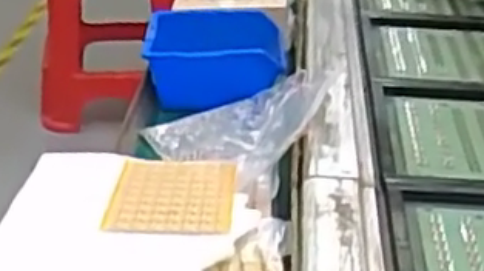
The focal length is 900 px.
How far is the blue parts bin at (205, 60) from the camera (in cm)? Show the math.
Edges: (143, 58), (286, 58)
True size ≈ 14.3 cm
Size in pixels = 286 − 143 = 143 px
Distance = focal length × true size ÷ size in pixels = 900 × 14.3 ÷ 143 = 90.0 cm
